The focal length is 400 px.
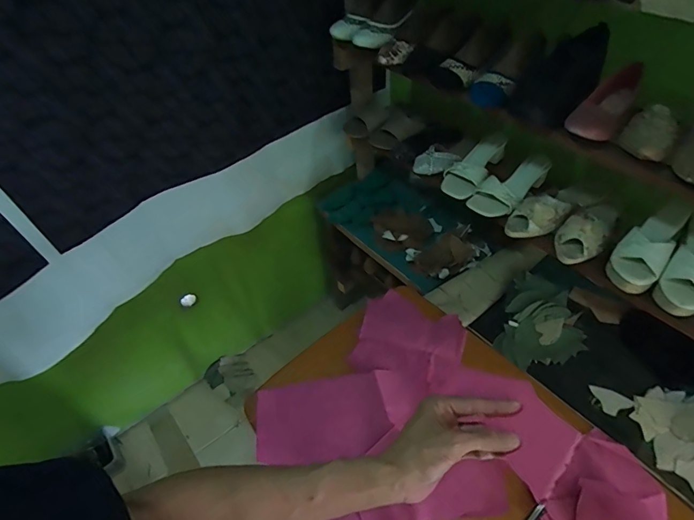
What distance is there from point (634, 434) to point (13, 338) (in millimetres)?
1400

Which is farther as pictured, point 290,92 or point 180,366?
point 180,366

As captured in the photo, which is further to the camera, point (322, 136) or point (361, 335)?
point (322, 136)

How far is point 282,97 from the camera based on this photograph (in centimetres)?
111.2

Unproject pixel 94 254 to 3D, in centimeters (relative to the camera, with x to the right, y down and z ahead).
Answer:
(-63.0, -1.3, 101.0)

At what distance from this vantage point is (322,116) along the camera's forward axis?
122.1 centimetres

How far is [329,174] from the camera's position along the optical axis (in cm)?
136.4

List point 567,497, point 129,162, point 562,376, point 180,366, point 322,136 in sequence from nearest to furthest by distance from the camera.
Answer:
point 567,497, point 129,162, point 562,376, point 322,136, point 180,366

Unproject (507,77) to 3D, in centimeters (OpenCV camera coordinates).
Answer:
(30.0, -34.0, 75.6)

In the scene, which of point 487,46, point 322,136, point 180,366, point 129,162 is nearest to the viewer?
point 487,46

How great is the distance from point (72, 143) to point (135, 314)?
61.2cm

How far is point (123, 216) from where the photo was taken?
3.338 ft

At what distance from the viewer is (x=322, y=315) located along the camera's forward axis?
1.721 m

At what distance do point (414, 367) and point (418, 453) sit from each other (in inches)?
17.34

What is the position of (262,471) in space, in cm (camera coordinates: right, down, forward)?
(-8.5, 21.2, 40.7)

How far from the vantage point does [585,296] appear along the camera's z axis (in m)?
1.032

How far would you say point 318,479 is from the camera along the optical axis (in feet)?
1.286

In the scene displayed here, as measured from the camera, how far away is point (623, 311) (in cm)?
99.3

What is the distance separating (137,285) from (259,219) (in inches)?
15.49

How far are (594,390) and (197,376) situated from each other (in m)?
1.350

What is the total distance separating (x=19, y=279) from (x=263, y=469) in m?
0.847

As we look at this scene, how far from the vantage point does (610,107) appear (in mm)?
763

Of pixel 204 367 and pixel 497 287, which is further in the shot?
pixel 204 367
